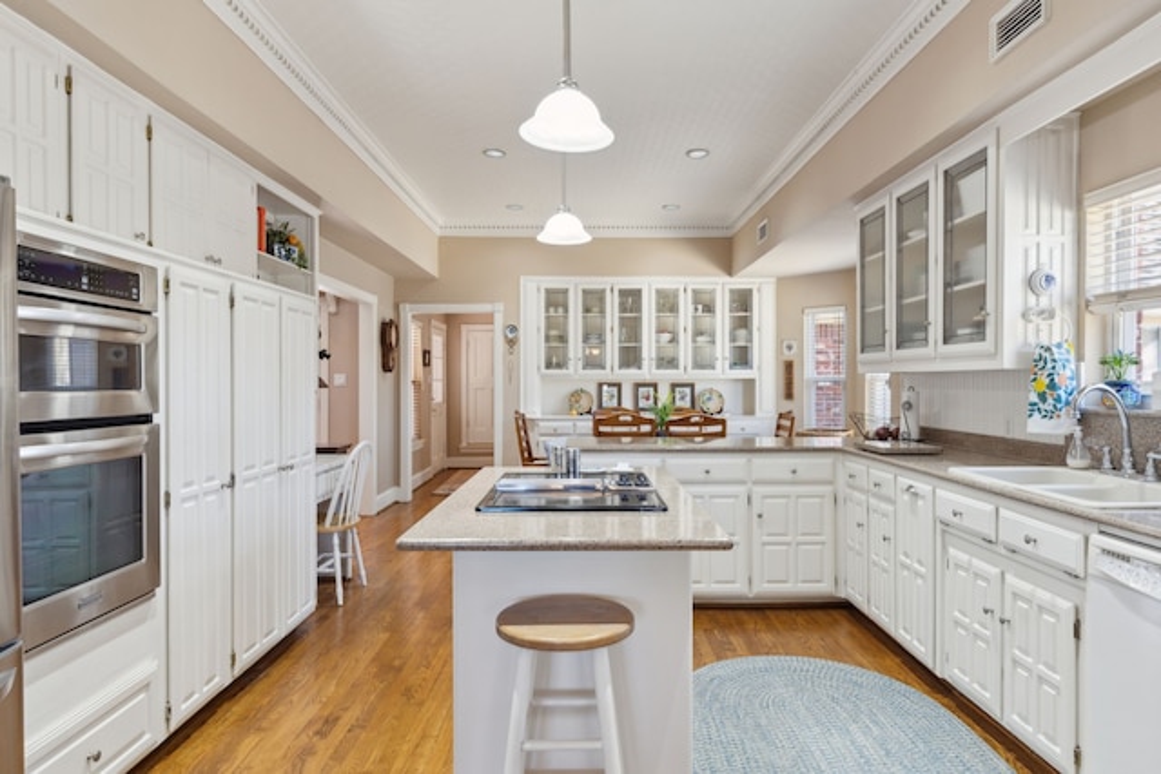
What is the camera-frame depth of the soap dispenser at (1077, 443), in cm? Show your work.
Edges: (1077, 422), (1077, 469)
Real size across the view ≈ 18.2 cm
Apparent size = 469 - 422 = 47 px
Focal length ≈ 620 px
Distance from the camera = focal length * real size / apparent size = 620 * 18.2 / 47 = 240.1 cm
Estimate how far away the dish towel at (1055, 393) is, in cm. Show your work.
Edges: (1057, 341), (1051, 435)
Real size across the view ≈ 37.2 cm
Apparent size = sqrt((1057 - 1051)^2 + (435 - 341)^2) = 94 px
Distance from the camera = focal length * real size / apparent size = 620 * 37.2 / 94 = 245.4 cm
